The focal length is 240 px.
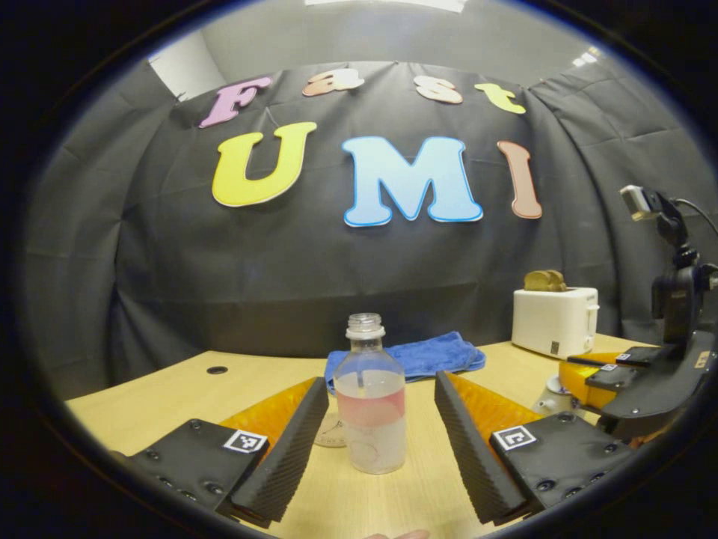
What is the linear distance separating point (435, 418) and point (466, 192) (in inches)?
25.48

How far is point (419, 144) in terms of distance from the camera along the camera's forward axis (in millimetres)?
639

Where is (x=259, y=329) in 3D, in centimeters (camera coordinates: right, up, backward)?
(-28.7, -19.0, -62.0)

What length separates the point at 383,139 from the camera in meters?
0.640

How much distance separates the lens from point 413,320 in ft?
2.003

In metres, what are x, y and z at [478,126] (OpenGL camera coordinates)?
(0.424, 0.603, -0.644)

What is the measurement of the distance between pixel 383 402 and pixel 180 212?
84.6 cm

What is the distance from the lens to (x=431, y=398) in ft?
1.180

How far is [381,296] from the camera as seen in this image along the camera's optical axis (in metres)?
0.609

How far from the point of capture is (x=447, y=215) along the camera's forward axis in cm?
61.2

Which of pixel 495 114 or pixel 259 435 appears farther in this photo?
pixel 495 114

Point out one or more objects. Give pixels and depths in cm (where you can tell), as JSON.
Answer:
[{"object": "white teapot", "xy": [552, 397], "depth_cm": 16.6}, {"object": "clear water bottle", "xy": [369, 409]}, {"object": "round coaster", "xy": [329, 433], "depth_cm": 27.1}]

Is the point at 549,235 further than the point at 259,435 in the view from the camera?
Yes

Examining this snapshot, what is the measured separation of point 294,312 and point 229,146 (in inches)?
26.96

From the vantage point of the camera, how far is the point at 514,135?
0.640 metres

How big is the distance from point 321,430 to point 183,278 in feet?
2.123

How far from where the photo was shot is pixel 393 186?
620 millimetres

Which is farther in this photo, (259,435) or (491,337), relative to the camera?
(491,337)
